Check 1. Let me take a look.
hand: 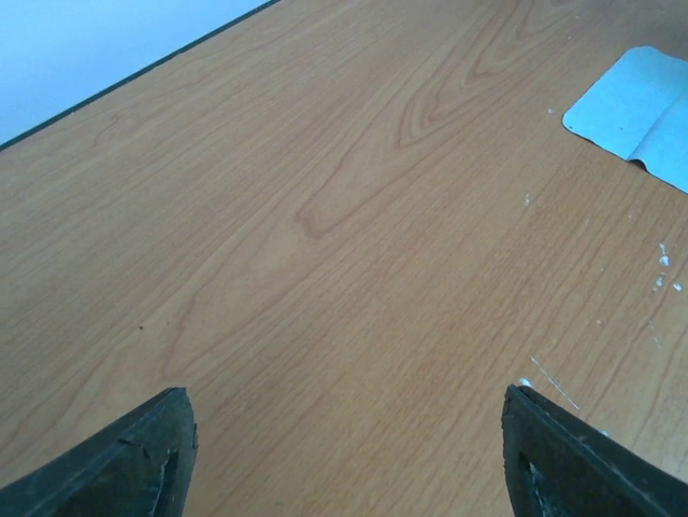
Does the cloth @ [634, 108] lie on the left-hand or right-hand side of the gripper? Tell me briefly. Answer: Right, judging by the image.
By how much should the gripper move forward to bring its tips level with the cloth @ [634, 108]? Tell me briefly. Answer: Close to 251 millimeters.
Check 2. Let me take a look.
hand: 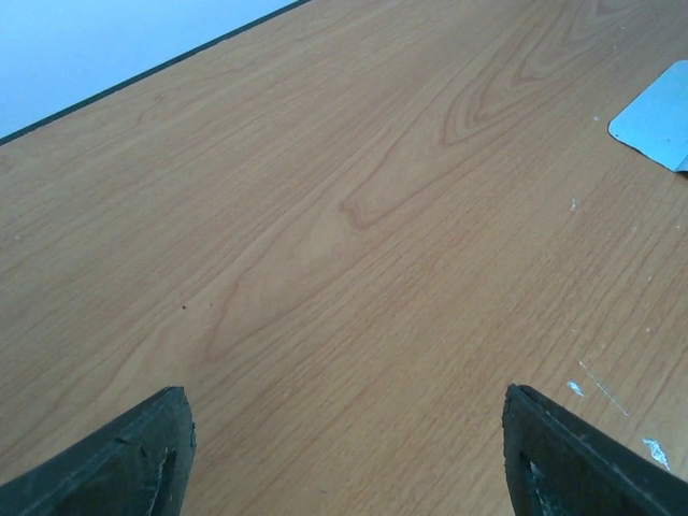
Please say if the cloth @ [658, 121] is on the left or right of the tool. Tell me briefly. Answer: I'm going with right.
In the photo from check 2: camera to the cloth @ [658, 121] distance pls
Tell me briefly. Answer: It's 298 millimeters away.
